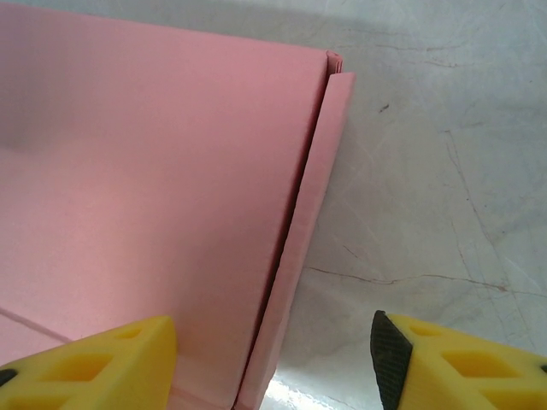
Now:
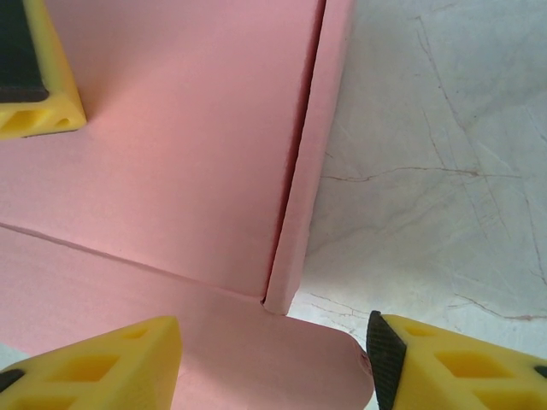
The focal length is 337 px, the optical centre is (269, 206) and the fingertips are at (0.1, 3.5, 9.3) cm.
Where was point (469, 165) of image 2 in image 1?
[497, 279]
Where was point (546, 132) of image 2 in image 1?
out of view
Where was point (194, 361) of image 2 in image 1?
out of view
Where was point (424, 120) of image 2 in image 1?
[452, 230]
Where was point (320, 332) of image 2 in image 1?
out of view
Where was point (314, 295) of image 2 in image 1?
[331, 398]
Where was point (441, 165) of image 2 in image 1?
[468, 276]
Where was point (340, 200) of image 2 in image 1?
[363, 301]
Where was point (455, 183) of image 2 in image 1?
[483, 296]
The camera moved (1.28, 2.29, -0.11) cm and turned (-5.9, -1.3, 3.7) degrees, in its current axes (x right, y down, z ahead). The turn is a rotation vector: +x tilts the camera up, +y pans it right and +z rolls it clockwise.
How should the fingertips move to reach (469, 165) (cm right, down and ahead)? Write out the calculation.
In image 1: (497, 279)
Lens distortion: small
Without the rotation = (497, 279) rotated by (5.9, 1.3, -3.7) degrees = (508, 229)
Shift in y = 229 − 165 = 64 px
Pixels from centre = 229 − 206 = 23 px
Depth = (focal length × move down − pixels from centre × move ahead) ÷ shift = (337 × 2.29 − 23 × (-0.11)) ÷ 64 = (771.73 − (-2.53)) ÷ 64 = 774.26 ÷ 64 = 12.1 cm
Right of the camera = (x − centre x) × depth ÷ focal length = (469 − 269) × 12.1 ÷ 337 = 7.2 cm
Down from the camera = (y − centre y) × depth ÷ focal length = (165 − 206) × 12.1 ÷ 337 = -1.5 cm
Offset = (right, down, depth) − fingertips = (7.2, -1.5, 12.1) − (0.1, 3.5, 9.3) = (7.1, -5.0, 2.8) cm
Is that point where the fingertips would close? no
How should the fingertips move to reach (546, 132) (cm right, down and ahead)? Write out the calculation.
In image 1: out of view, so can't triangulate
Estimated depth ≈ 11.0 cm
Right of the camera ≈ 9.2 cm
Down from the camera ≈ -2.4 cm
Offset = (right, down, depth) − fingertips = (9.2, -2.4, 11.0) − (0.1, 3.5, 9.3) = (9.1, -5.9, 1.7) cm
Is that point where the fingertips would close? no
